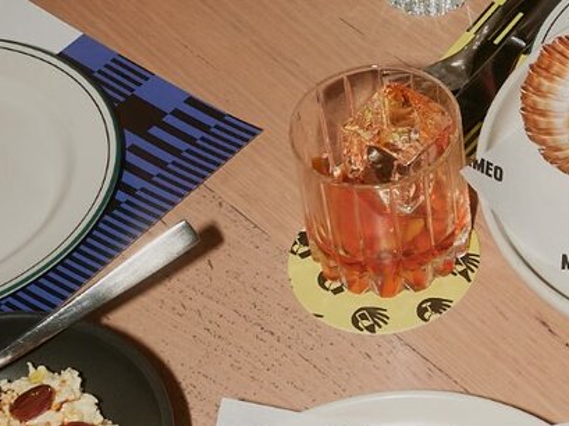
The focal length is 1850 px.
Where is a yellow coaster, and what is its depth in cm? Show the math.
Pixel: (373, 304)
Opposite edges: (294, 294), (465, 293)
Apparent size = √((465 - 294)² + (294 - 293)²) = 171 px
Actual size ≈ 8.5 cm
Depth = focal length × actual size / apparent size = 1850 × 8.5 / 171 = 92.0 cm
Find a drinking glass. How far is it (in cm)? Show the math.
Pixel: (381, 177)
Opposite edges: (367, 68), (395, 294)
Apparent size = √((395 - 367)² + (294 - 68)²) = 228 px
Actual size ≈ 11.1 cm
Depth = focal length × actual size / apparent size = 1850 × 11.1 / 228 = 90.1 cm
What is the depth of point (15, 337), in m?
0.864
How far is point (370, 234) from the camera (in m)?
0.889
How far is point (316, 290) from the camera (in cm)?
92.2
